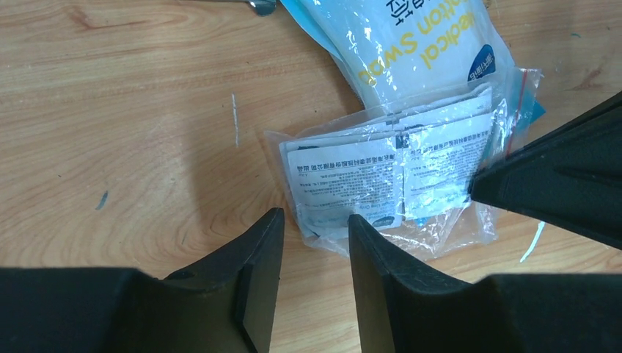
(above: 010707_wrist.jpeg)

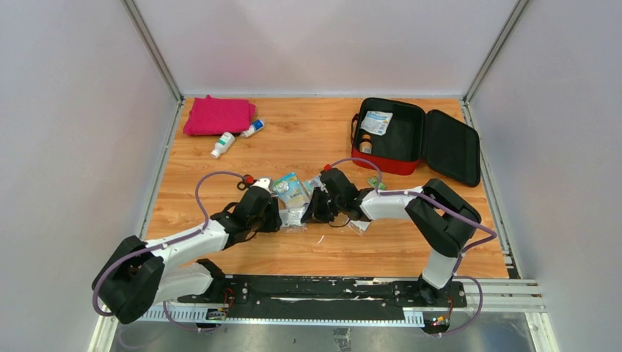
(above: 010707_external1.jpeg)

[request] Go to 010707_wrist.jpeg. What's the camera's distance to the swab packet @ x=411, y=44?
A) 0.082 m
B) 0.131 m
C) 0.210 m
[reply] B
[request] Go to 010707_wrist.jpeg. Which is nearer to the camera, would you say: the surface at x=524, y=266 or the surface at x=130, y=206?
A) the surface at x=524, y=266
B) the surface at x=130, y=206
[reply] B
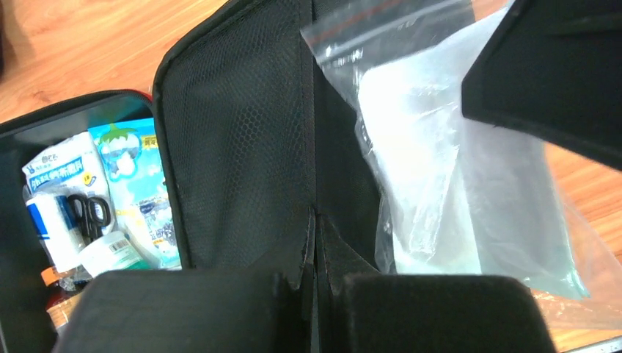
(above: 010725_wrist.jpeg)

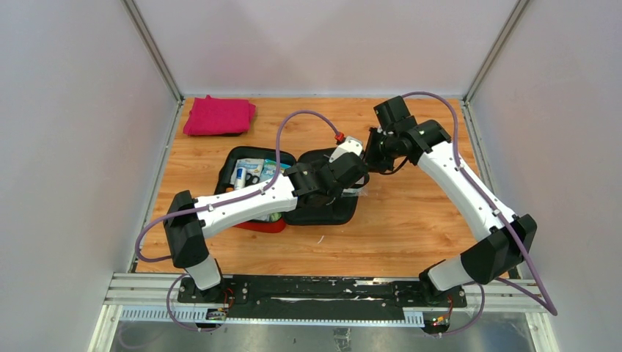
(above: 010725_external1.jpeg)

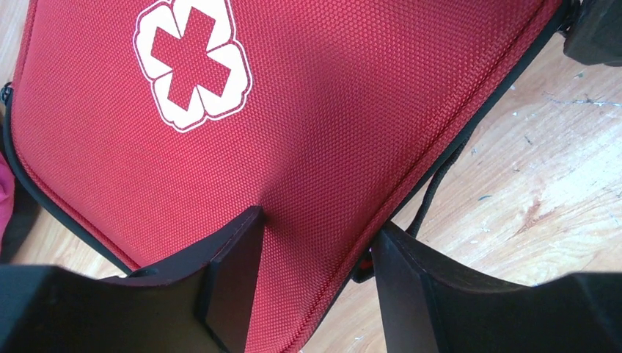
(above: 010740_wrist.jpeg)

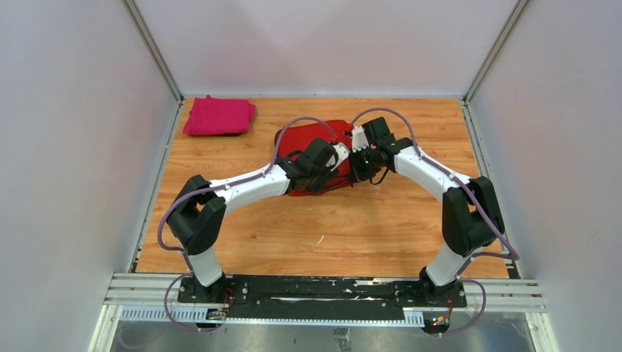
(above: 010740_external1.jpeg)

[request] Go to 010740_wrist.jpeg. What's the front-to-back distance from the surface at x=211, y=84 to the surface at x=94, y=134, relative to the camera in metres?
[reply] 0.031 m
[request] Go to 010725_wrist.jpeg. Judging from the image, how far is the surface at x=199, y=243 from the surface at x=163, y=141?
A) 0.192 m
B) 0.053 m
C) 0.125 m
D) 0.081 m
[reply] D
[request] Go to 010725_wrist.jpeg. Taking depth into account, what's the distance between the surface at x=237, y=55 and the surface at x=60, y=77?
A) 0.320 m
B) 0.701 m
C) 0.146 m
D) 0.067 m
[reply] A
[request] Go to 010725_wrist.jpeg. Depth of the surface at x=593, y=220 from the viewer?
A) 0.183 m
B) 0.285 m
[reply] B
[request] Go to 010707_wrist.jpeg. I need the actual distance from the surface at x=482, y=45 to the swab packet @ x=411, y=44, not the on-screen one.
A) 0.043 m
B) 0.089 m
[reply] A
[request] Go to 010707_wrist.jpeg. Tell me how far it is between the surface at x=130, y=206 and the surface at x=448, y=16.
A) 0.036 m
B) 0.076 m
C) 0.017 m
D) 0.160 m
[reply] D
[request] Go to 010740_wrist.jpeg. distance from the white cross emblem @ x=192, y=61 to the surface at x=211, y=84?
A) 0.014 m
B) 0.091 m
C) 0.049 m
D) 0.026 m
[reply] A
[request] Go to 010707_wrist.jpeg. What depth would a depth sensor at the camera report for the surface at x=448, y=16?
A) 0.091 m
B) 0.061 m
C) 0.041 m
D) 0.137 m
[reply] D
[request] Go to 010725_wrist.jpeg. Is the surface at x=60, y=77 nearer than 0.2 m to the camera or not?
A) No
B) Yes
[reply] A
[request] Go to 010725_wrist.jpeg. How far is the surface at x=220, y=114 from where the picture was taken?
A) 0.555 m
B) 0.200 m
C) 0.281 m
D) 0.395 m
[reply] B
